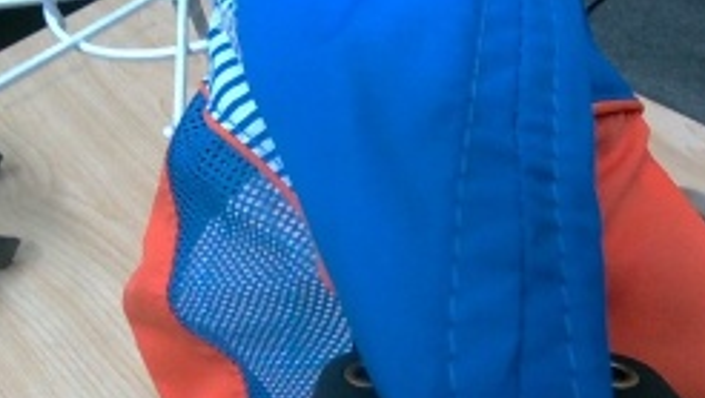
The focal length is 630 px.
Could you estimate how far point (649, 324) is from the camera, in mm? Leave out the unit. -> 107
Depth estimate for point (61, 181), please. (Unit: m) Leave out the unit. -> 0.482
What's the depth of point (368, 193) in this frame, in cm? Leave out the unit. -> 8.3
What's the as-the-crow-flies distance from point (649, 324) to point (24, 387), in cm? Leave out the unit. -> 37.0
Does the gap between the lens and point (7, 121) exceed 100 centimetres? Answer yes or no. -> no
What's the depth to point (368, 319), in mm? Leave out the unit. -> 75
